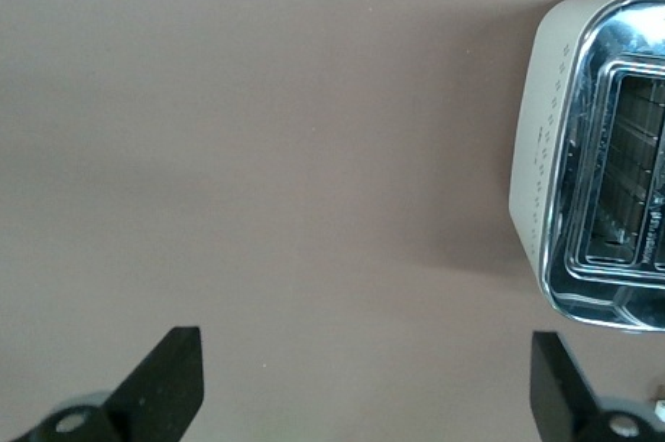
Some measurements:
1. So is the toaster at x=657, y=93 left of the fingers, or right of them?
Right
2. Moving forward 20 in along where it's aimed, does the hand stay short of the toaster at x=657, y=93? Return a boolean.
False
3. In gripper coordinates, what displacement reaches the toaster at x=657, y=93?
7.7 in right; 2.6 in up; 9.9 in forward
